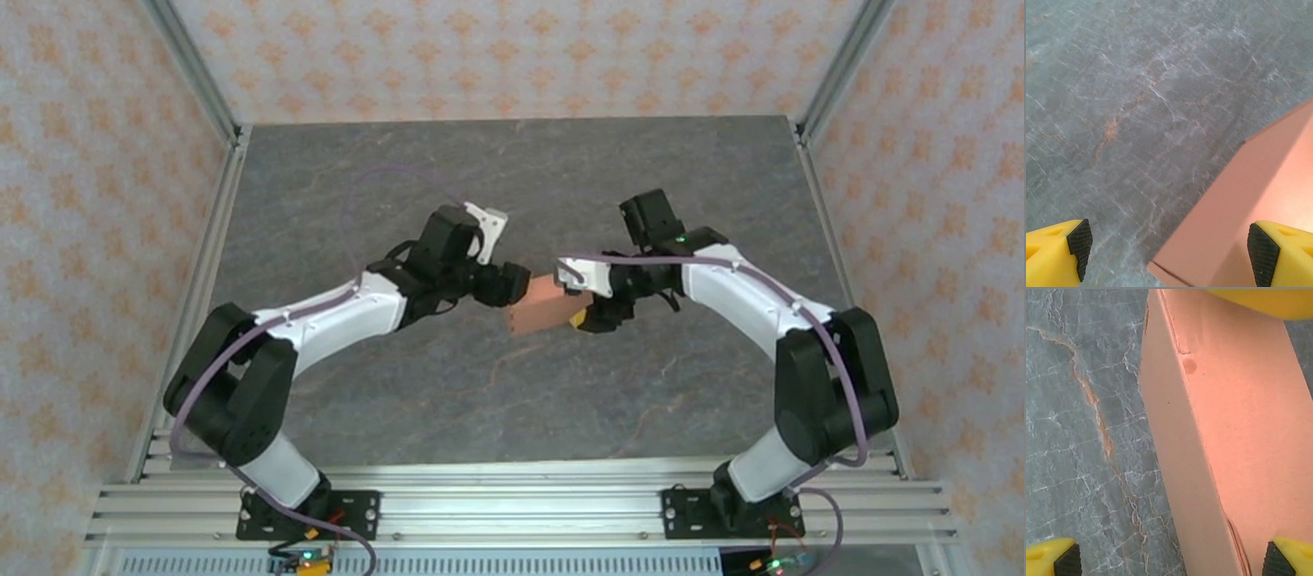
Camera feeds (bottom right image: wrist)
What depth does the camera see the box at (1253, 423) at? A rough figure will do. -> about 4 inches
How far is pixel (1248, 443) from me, looking through this camera? A rough figure will do. -> about 4 inches
Estimate the distance from the camera to pixel (1154, 435). A rough figure will do. -> about 8 inches
How far is the box at (1253, 423) to pixel (1124, 337)? A rough figure will do. -> about 5 inches
Which is closer to the camera if you compare pixel (1248, 435) and pixel (1090, 462)? -> pixel (1248, 435)
Which has the larger depth value, pixel (1292, 535) or pixel (1124, 337)? -> pixel (1124, 337)
Length of the straight line joining pixel (1120, 551) and pixel (1292, 535)? A rough figure will do. -> about 4 inches
